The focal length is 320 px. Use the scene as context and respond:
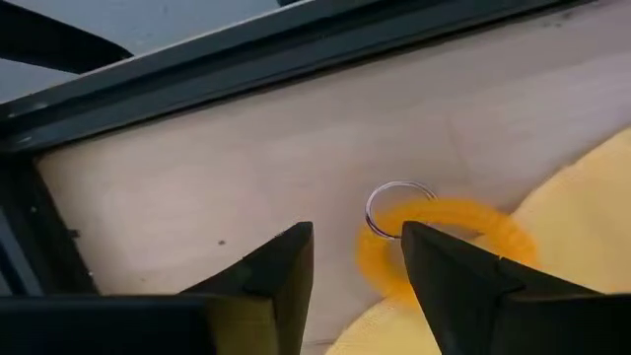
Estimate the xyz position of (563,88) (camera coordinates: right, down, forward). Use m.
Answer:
(0.069, -0.026, 0.089)

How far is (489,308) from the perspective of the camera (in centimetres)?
6.3

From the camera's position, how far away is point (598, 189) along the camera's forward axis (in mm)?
91

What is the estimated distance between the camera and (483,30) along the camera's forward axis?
9.1 centimetres

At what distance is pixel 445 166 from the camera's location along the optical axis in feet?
0.321

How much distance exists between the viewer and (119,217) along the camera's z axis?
0.375 feet

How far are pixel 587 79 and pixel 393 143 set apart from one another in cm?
5.5

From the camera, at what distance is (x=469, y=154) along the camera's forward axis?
0.096m

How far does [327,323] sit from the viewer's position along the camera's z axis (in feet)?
0.364

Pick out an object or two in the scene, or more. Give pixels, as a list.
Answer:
- orange ring (449, 222)

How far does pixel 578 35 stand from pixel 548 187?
1.69 inches

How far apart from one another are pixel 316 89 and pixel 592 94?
7.8 cm

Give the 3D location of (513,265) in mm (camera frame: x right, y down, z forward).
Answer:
(42, 18, 68)

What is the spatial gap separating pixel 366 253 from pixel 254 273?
5.1cm

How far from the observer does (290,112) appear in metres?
0.104
